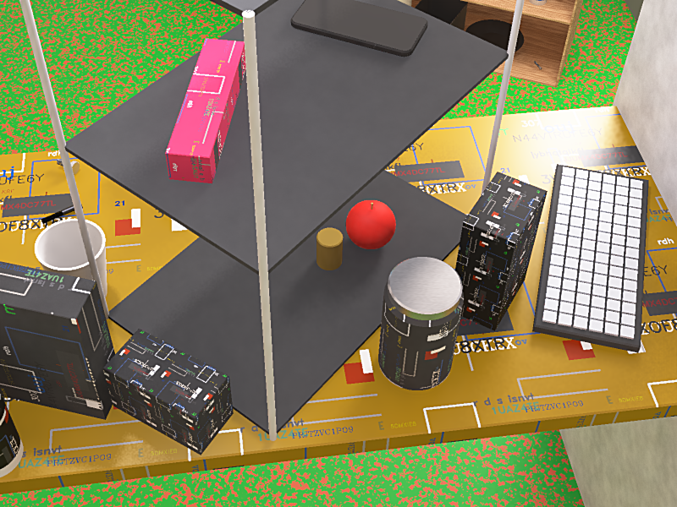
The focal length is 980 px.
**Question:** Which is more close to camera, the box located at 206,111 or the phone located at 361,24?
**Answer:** the box

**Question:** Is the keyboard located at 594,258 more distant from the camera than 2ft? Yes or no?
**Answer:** yes

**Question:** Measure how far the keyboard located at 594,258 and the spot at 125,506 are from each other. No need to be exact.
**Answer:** 3ft

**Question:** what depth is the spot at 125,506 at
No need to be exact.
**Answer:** 6ft

